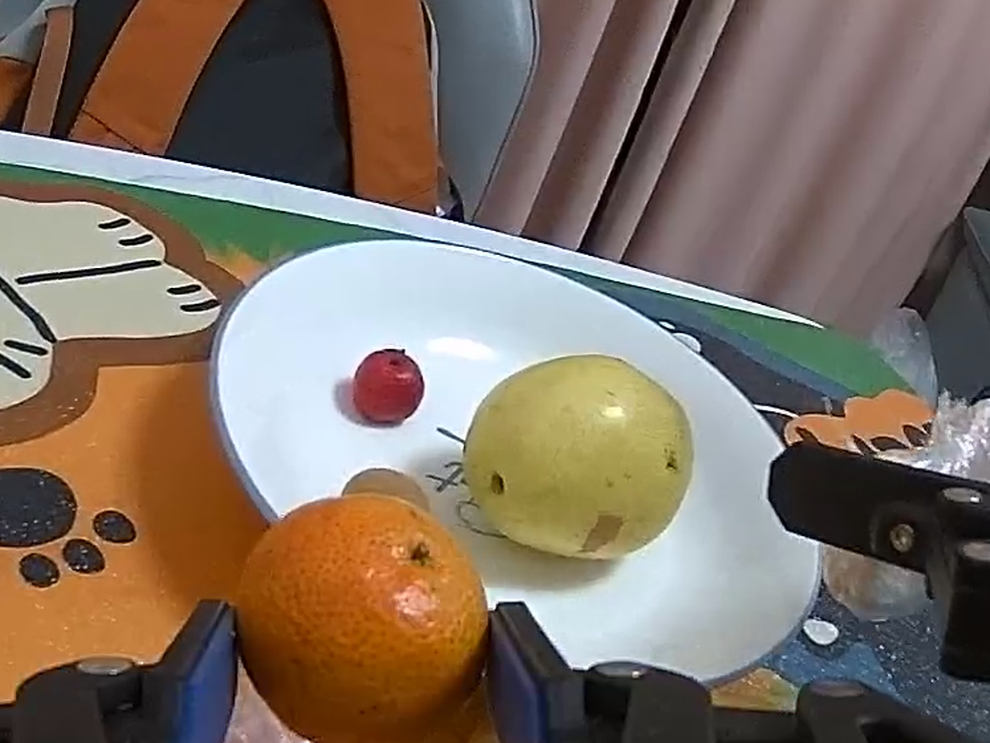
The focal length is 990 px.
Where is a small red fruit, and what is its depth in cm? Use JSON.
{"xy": [387, 382], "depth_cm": 32.8}
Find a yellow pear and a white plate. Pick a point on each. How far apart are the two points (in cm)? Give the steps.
Yellow pear: at (578, 454), depth ≈ 27.3 cm
White plate: at (725, 580), depth ≈ 30.3 cm
Offset in the image plane ≈ 7.3 cm
Depth offset = 30.3 − 27.3 = 3.0 cm
Distance = √(offset in the image plane² + depth offset²) = √(7.3² + 3.0²) = 7.9 cm
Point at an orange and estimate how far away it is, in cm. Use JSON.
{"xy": [358, 597], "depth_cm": 13.5}
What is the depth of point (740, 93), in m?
1.557
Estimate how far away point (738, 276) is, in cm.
183.9
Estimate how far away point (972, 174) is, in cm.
176.7
